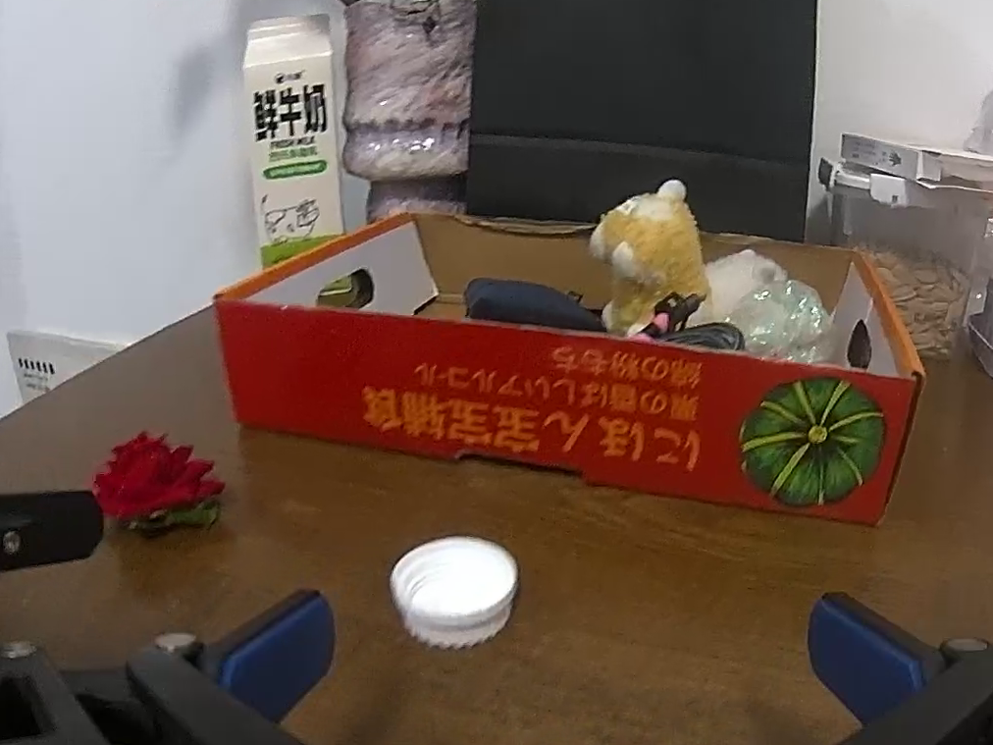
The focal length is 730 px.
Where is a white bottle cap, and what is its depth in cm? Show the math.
Location: (453, 588)
Opposite edges: (391, 592), (514, 592)
Apparent span = 514 - 391 = 123 px
Physical span ≈ 4.0 cm
Distance = focal length × physical span / apparent span = 730 × 4.0 / 123 = 23.7 cm
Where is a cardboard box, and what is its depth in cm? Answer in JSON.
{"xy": [393, 371], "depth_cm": 31.6}
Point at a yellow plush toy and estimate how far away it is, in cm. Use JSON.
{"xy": [650, 242], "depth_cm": 38.4}
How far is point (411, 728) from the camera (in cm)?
19.6
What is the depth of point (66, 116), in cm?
76.0
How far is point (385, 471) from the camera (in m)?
0.326
